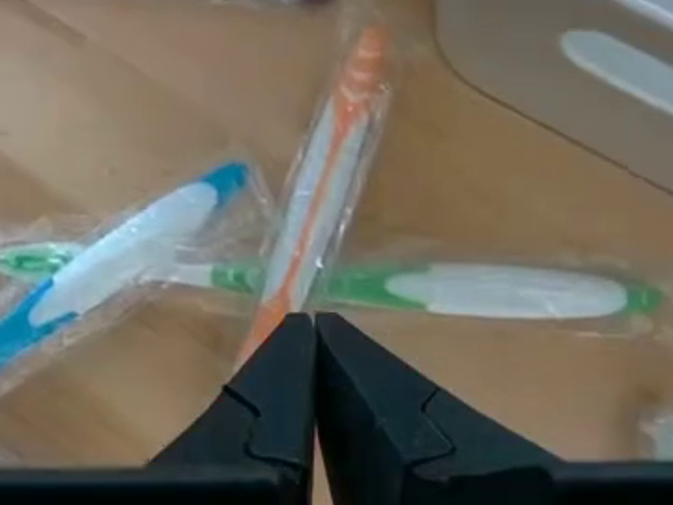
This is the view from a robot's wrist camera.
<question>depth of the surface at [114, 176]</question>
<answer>7.1 inches</answer>
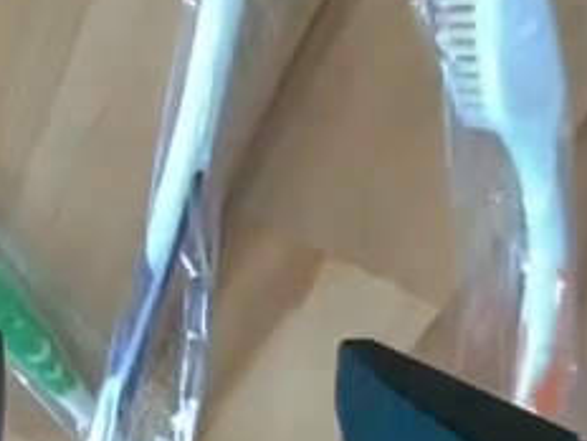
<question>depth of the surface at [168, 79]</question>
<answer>6.1 inches</answer>
